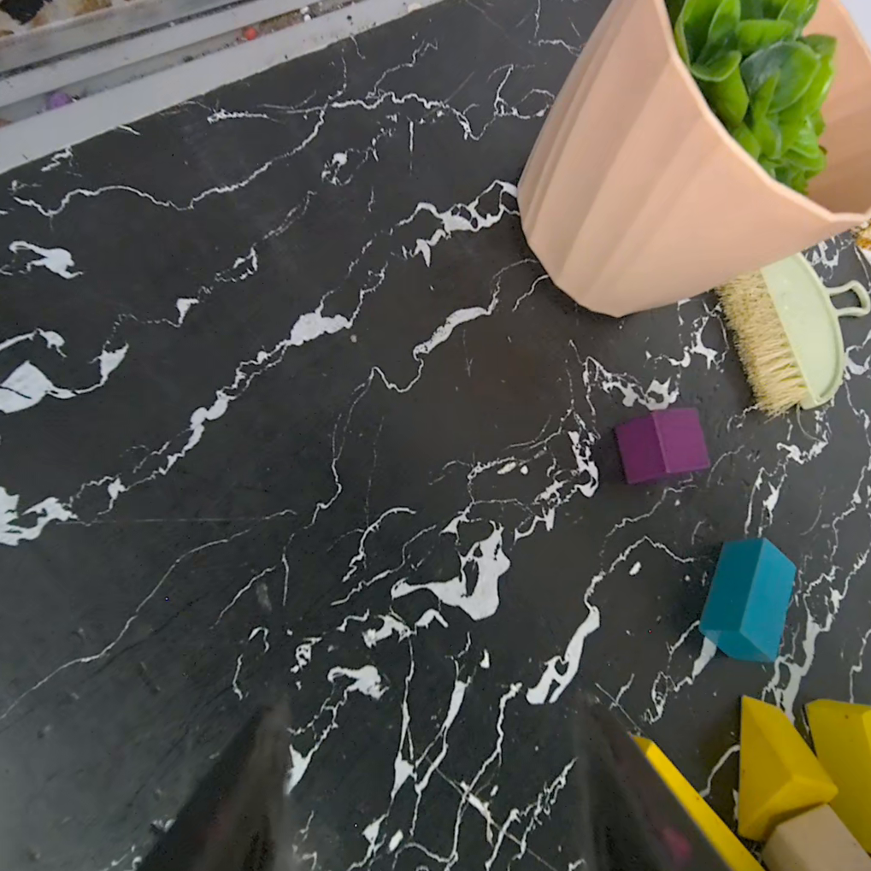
**Question:** From the wrist camera view, is the plant pot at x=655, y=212 on the gripper's left side? Answer yes or no.
**Answer:** No

**Question:** what is distance of the plant pot to the camera
Answer in cm.
**Answer:** 23.1 centimeters

